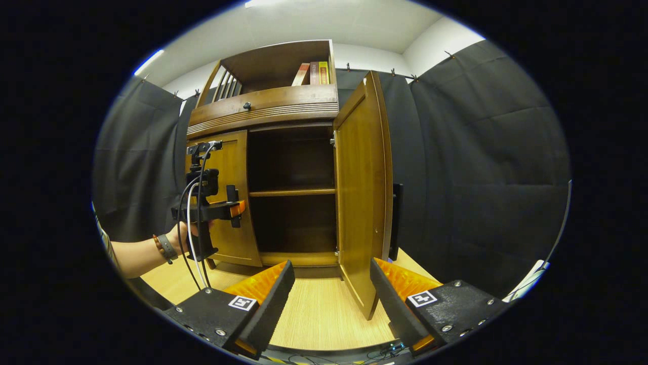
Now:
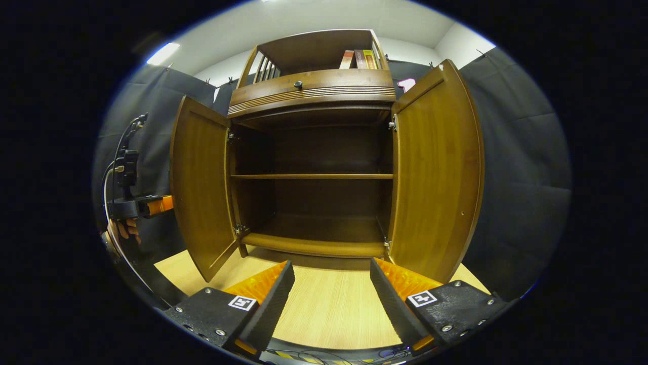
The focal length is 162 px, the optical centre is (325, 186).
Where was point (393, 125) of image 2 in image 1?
[333, 142]
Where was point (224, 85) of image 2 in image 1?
[190, 98]
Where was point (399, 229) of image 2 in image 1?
[343, 240]
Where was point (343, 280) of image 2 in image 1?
[302, 288]
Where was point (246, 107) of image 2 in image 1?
[203, 127]
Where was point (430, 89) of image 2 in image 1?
[356, 106]
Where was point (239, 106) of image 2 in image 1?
[197, 127]
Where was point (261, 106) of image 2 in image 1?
[216, 127]
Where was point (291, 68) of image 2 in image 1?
[252, 81]
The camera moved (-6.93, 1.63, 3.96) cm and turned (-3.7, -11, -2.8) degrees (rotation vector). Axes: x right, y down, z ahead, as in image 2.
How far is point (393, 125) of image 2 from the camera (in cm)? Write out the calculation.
Match in image 1: (333, 142)
Lens distortion: too large to triangulate
Depth ~ 38.9 cm
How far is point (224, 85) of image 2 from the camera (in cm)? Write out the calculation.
Match in image 1: (190, 98)
Lens distortion: too large to triangulate
Depth ~ 98.5 cm
